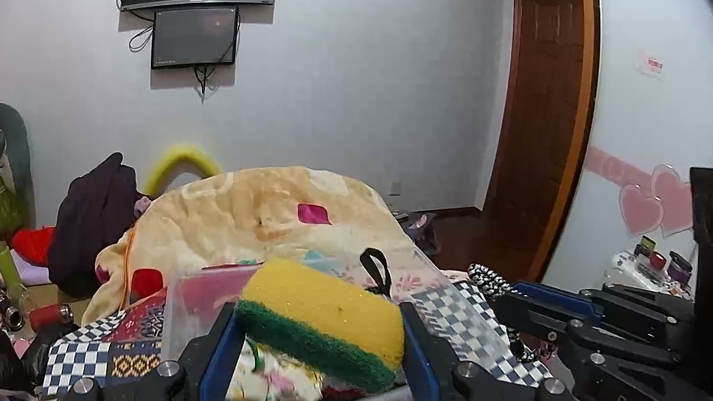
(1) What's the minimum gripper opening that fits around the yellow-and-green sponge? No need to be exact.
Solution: 33 mm.
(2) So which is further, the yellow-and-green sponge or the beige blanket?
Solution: The beige blanket.
